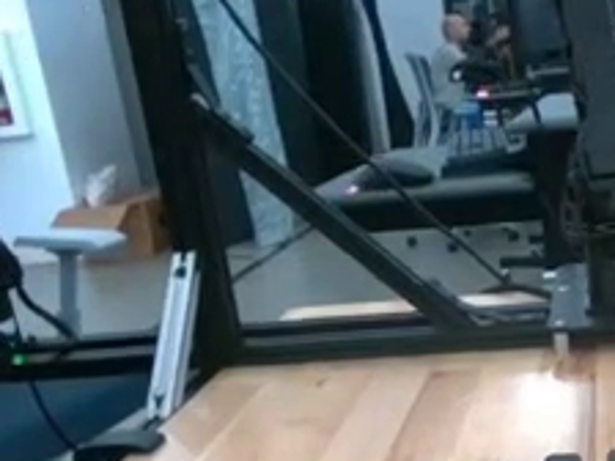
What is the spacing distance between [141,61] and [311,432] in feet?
1.10

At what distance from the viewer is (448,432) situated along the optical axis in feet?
1.98

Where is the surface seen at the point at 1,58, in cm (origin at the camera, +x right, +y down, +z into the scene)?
(-137.4, -77.7, 472.2)

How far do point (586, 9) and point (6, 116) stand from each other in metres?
4.36

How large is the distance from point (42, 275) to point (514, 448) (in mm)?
1769

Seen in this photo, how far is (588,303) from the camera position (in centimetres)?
75.4

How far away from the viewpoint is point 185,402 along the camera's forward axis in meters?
0.76

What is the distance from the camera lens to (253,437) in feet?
2.16

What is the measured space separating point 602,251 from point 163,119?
378 millimetres

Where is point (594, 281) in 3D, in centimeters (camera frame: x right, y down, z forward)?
(24.3, 4.1, 73.1)

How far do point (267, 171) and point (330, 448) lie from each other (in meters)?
0.26

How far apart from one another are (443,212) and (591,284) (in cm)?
52.7

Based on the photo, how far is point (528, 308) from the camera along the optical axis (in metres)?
0.79

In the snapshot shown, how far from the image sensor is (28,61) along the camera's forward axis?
4737 millimetres

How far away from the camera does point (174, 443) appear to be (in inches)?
26.54

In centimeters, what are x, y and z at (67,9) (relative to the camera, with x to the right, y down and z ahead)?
(-112.7, -106.6, 493.6)

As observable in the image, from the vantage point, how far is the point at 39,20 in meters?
4.79

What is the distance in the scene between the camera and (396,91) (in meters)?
4.53
